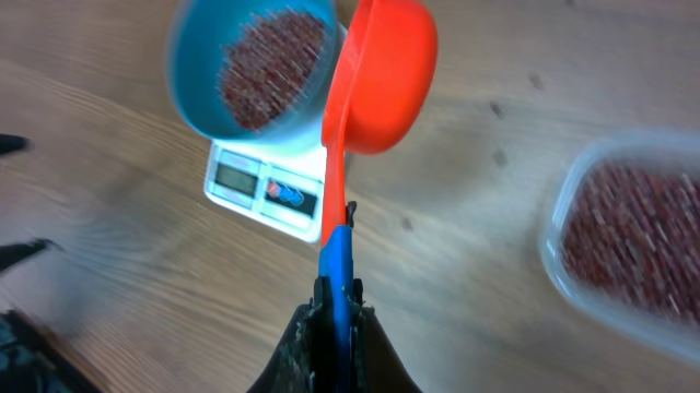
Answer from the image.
[request] Distance from the point at 223,350 to the point at 654,69? I need it in cm.
[reply] Roughly 47.6 cm
[request] Between the point at 312,44 and the point at 524,189, what's the distance? I need it in cm.
[reply] Roughly 22.7 cm
[request] How far does the camera sit from the point at 94,84? I need it in cm.
[reply] Roughly 53.5 cm
[request] Does the point at 223,350 lie farther from the camera than the point at 517,311? Yes or no?
[reply] Yes
[request] In the actual world, the point at 156,324 is how far from the point at 94,84? I need it in cm.
[reply] Roughly 37.4 cm
[request] Give me the range from the camera to the point at 312,44. I need it in cm.
[reply] Roughly 32.7 cm
